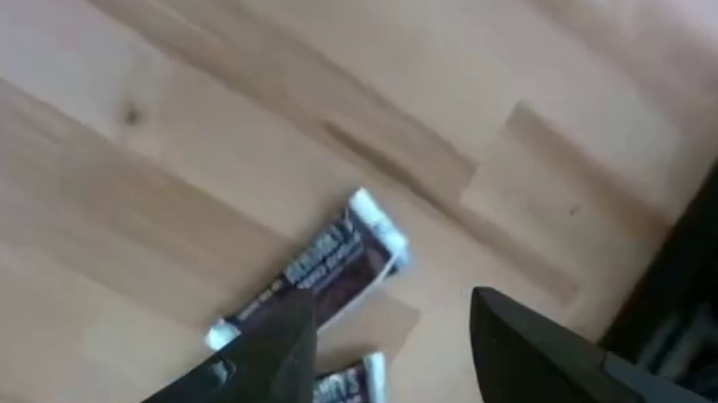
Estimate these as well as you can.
> Find the depth of pixel [601, 323]. Give it in mm.
219mm
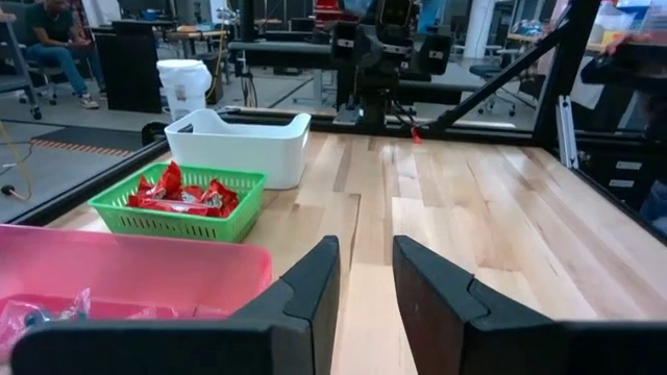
> Find the depth of pixel [480, 259]. Give it in mm.
359mm
